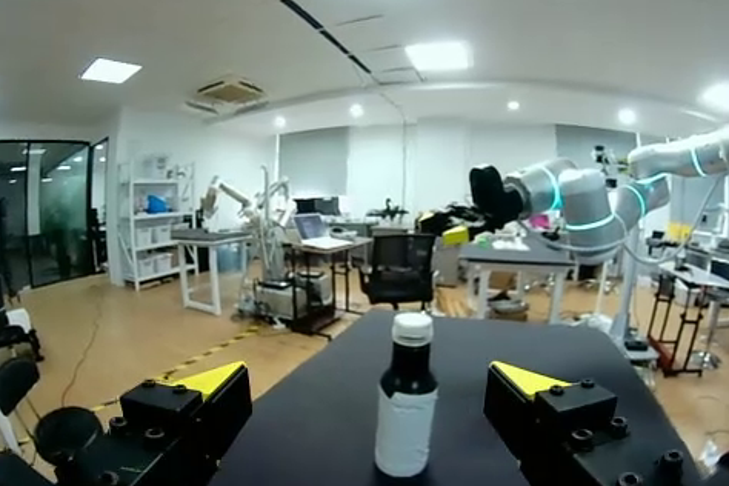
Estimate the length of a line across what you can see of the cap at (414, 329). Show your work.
Actual size ≈ 3.9 cm
Edge pixels: (392, 329), (432, 329)
Apparent size = 432 − 392 = 40 px
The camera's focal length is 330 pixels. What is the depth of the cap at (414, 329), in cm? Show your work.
Distance from the camera = focal length × actual size ÷ apparent size = 330 × 3.9 ÷ 40 = 32.2 cm
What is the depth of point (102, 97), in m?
2.867
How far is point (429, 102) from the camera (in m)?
3.739
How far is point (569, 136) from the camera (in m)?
3.791
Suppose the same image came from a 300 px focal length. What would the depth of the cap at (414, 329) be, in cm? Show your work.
Distance from the camera = focal length × actual size ÷ apparent size = 300 × 3.9 ÷ 40 = 29.2 cm
